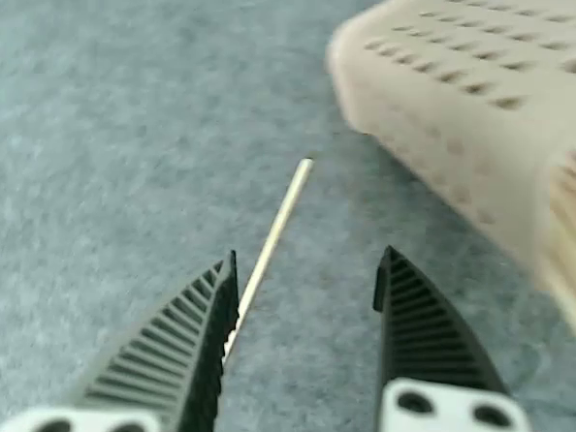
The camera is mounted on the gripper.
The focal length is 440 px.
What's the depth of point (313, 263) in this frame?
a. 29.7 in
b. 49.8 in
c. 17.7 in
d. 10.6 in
d
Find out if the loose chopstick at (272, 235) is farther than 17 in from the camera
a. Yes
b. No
b
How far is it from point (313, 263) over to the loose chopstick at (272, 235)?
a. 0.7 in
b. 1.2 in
b
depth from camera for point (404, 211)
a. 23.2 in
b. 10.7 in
b
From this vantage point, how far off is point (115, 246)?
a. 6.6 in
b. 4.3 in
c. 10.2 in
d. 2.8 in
c
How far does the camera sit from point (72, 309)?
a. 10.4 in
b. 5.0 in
a
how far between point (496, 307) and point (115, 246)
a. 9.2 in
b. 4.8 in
a
